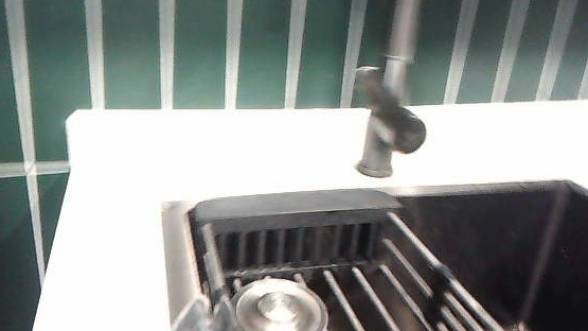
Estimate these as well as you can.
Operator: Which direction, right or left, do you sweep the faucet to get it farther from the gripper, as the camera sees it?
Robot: right
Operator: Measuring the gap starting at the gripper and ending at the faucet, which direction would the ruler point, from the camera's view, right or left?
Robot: right
